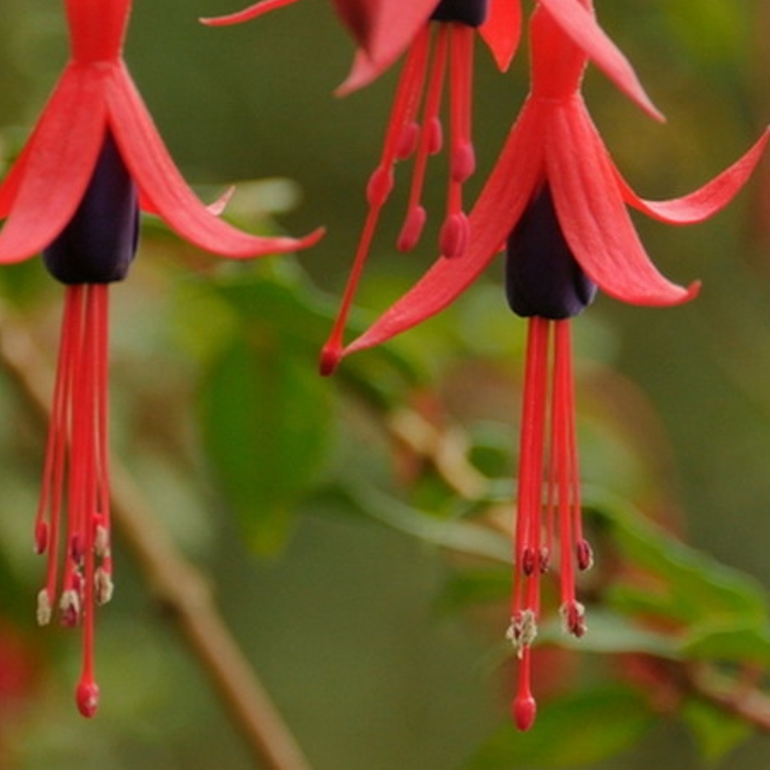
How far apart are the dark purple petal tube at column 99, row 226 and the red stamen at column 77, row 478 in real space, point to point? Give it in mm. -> 21 mm.
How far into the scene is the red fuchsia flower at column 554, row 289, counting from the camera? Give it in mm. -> 169 mm.
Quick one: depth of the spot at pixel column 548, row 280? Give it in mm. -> 168 mm.
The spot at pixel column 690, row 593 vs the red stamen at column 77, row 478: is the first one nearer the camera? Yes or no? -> No.
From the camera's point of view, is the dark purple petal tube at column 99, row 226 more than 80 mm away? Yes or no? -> Yes.
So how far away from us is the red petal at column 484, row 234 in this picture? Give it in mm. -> 166 mm.
